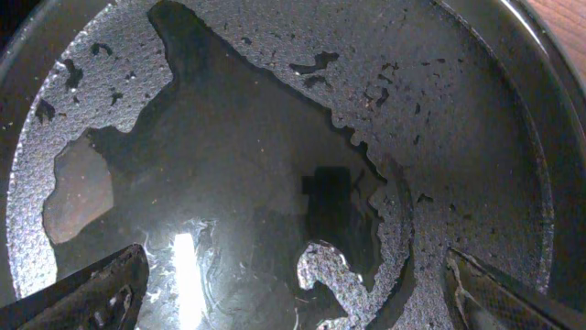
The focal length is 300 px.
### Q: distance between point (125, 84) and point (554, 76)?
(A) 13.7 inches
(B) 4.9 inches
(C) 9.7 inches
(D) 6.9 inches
C

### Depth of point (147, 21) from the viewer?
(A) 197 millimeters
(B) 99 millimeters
A

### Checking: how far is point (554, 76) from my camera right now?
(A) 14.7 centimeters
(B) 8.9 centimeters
A

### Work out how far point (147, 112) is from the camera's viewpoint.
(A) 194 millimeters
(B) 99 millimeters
A

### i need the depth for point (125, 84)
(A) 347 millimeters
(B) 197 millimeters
B

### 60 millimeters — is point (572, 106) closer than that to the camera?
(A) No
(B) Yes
A

